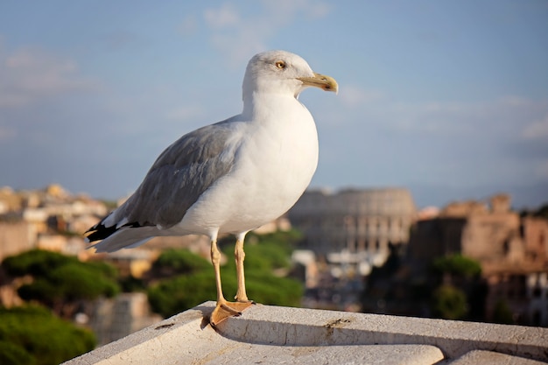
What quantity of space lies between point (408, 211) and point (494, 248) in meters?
30.0

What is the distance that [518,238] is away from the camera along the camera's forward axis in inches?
1256

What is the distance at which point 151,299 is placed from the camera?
23625 mm

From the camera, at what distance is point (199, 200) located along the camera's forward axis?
2.86 meters

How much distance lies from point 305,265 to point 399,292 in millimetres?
12930

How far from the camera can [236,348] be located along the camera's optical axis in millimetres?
2783

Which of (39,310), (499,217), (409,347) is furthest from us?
(499,217)

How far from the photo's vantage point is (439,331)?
8.27 ft

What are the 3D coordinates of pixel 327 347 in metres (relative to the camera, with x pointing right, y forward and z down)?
(0.16, 2.62, 0.48)

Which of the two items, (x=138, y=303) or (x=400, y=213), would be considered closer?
(x=138, y=303)

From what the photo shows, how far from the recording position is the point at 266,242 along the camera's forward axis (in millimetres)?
52094

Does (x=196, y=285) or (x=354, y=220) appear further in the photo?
(x=354, y=220)

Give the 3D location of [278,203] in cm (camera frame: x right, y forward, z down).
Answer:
(2, 284, 7)

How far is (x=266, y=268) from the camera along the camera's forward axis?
3466cm

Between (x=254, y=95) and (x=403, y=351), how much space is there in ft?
3.06

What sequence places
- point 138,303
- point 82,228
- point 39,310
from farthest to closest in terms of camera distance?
point 82,228 > point 138,303 > point 39,310

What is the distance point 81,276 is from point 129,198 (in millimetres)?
22637

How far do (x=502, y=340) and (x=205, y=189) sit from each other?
3.36ft

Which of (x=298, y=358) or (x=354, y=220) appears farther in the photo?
(x=354, y=220)

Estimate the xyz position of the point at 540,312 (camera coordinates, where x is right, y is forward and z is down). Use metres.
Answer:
(6.85, 23.33, 3.33)

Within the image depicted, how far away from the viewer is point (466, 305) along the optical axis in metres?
26.2

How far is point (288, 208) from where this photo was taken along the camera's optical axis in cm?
287

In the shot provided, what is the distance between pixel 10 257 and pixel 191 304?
22.6 ft
